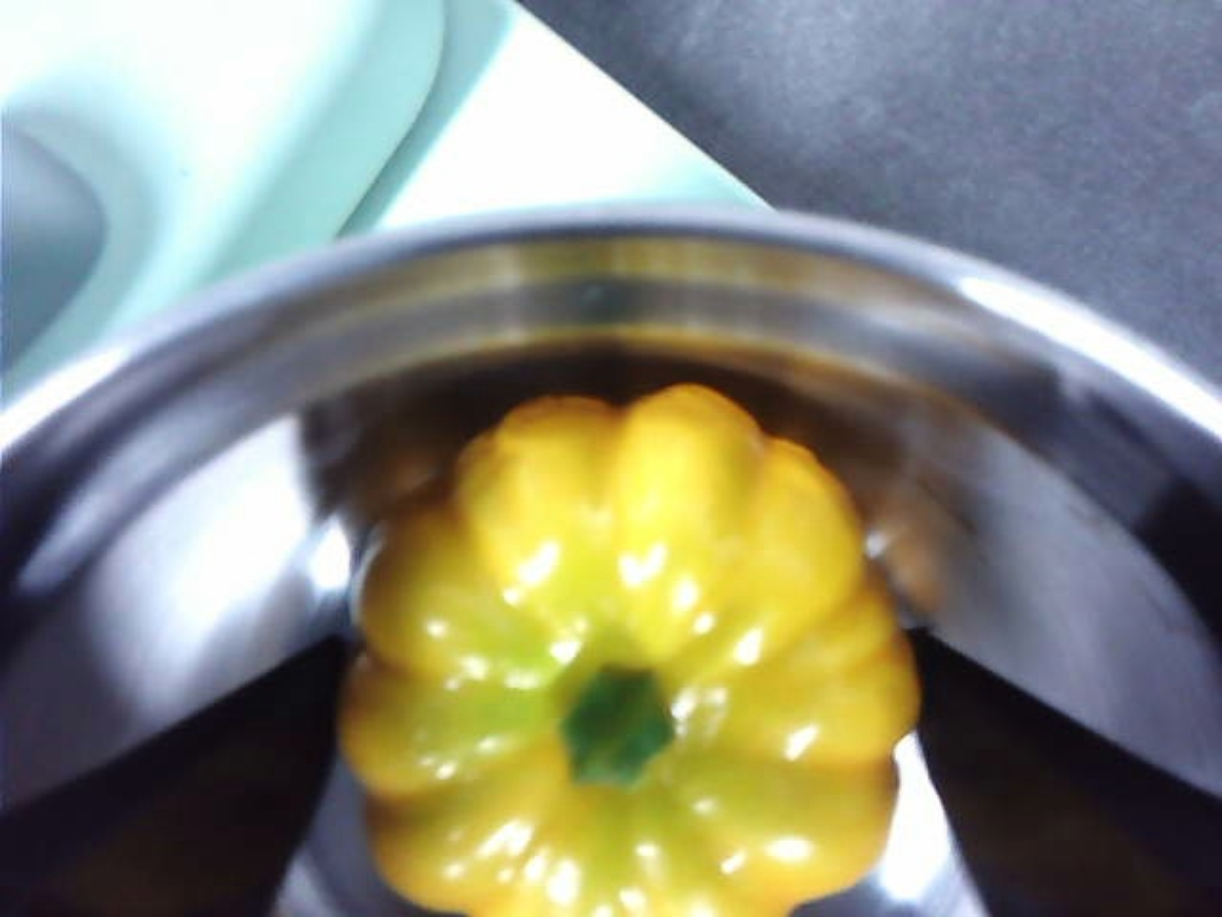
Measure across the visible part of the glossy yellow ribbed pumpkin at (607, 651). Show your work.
True span ≈ 6.2 cm
Edges: (367, 651), (907, 651)
Apparent span = 907 - 367 = 540 px
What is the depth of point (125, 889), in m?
0.077
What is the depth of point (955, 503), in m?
0.141
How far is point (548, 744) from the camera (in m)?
0.092
